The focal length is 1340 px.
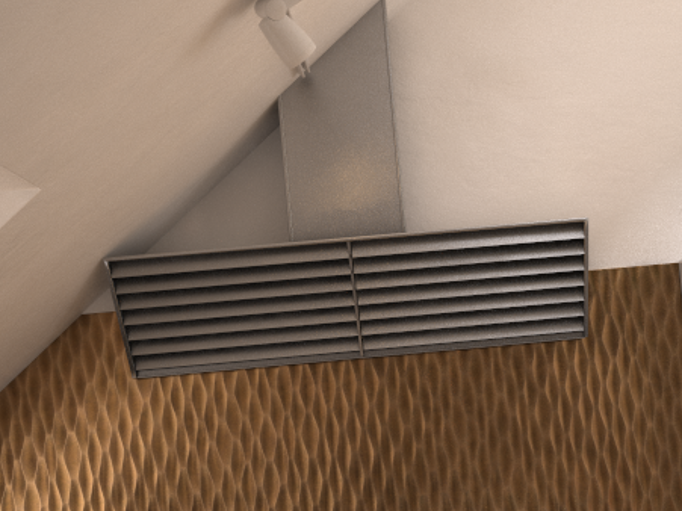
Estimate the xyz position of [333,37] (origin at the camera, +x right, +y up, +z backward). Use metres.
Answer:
(-0.02, 0.69, -4.35)

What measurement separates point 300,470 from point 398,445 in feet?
1.13

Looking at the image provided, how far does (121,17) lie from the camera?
298cm

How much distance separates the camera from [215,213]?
4.68 m

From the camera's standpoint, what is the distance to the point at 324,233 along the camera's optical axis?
434 centimetres

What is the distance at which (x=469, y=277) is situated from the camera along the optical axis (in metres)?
4.35

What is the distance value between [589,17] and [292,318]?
1.48 m

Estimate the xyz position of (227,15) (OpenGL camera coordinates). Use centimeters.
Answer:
(-28, 60, -346)

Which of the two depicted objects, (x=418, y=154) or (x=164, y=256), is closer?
(x=164, y=256)

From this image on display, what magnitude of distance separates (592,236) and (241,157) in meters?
1.23

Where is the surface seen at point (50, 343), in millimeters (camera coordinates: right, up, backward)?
(-973, -303, -4663)

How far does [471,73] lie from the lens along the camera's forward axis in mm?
4686

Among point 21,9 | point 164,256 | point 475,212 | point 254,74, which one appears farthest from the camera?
point 475,212

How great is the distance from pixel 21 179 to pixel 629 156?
2.20m

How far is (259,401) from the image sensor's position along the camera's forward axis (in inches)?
181

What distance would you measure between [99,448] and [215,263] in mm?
801

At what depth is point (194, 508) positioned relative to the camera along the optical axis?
457 centimetres

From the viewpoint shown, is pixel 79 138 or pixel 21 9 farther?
pixel 79 138

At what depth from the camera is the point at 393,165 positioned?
435cm

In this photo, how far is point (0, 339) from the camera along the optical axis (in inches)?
165

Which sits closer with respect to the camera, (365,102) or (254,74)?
(254,74)

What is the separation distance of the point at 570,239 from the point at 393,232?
2.20 feet

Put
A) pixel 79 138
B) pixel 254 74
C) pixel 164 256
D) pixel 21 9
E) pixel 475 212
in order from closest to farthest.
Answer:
pixel 21 9
pixel 79 138
pixel 254 74
pixel 164 256
pixel 475 212
